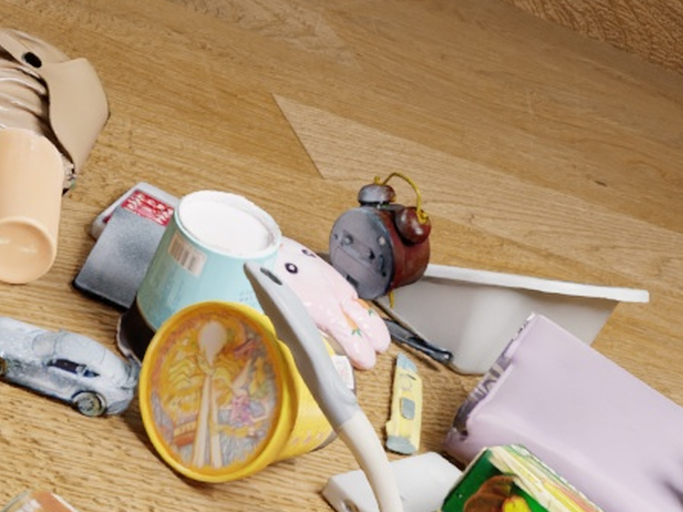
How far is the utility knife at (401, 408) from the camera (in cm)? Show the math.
Opposite edges: (407, 353), (400, 454)
Real size across the view ~ 8.3 cm
Size in pixels = sqrt((407 - 400)**2 + (454 - 353)**2) = 101 px
Focal length ~ 1410 px
Distance from the camera = focal length * real size / size in pixels = 1410 * 8.3 / 101 = 115.9 cm
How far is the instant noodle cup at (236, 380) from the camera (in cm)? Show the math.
Opposite edges: (175, 313), (259, 471)
Real size across the view ~ 12.1 cm
Size in pixels = sqrt((259 - 175)**2 + (471 - 313)**2) = 179 px
Distance from the camera = focal length * real size / size in pixels = 1410 * 12.1 / 179 = 95.3 cm
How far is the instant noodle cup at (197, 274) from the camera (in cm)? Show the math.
Opposite edges: (219, 191), (140, 359)
Real size across the view ~ 13.6 cm
Size in pixels = sqrt((219 - 140)**2 + (359 - 191)**2) = 186 px
Distance from the camera = focal length * real size / size in pixels = 1410 * 13.6 / 186 = 103.1 cm
